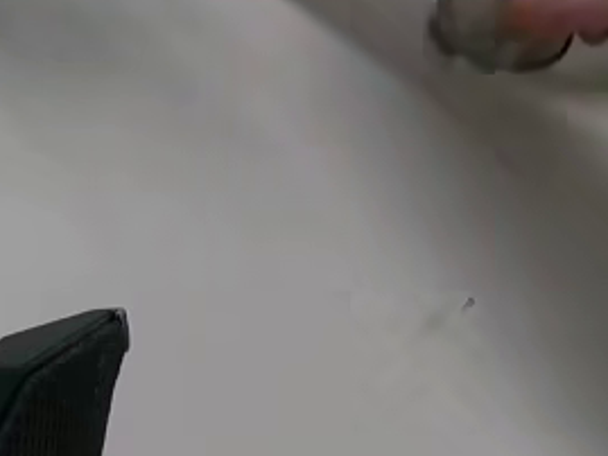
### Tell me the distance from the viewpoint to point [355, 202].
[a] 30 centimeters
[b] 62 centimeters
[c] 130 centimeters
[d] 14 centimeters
[a]

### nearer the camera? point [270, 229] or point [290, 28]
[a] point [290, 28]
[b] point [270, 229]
[b]

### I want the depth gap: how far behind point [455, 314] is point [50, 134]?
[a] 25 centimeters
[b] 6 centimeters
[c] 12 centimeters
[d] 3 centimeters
[b]

